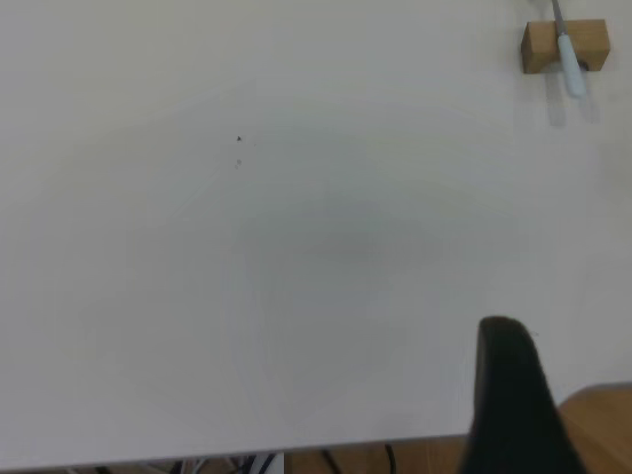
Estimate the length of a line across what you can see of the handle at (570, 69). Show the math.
Actual span ≈ 5.1 cm
Edges: (559, 37), (580, 98)
Span in the image = sqrt((580 - 559)^2 + (98 - 37)^2) = 65 px
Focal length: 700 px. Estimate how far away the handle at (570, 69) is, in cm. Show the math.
Distance from the camera = focal length * actual span / span in the image = 700 * 5.1 / 65 = 54.9 cm
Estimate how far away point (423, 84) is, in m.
0.565
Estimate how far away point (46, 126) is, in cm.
56.1
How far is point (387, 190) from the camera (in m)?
0.524
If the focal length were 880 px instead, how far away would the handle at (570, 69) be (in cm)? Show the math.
Distance from the camera = focal length * actual span / span in the image = 880 * 5.1 / 65 = 69.0 cm
